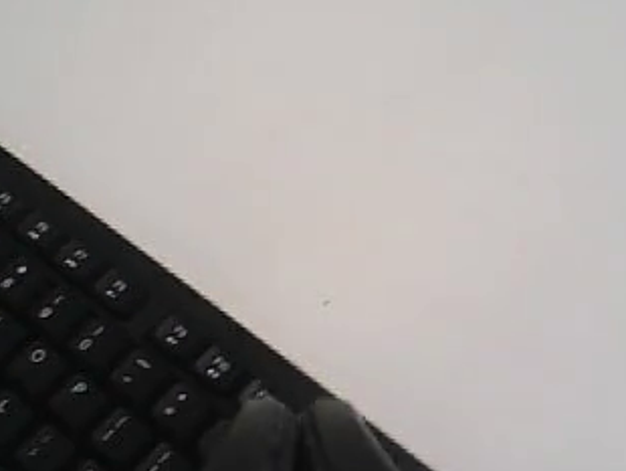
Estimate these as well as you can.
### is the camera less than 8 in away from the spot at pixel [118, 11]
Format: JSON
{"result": false}

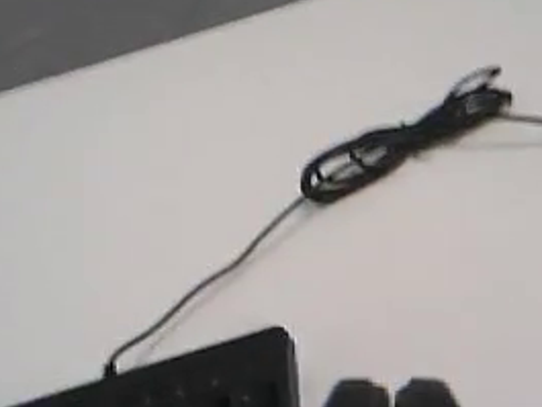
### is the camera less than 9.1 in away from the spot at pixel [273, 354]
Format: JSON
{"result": false}

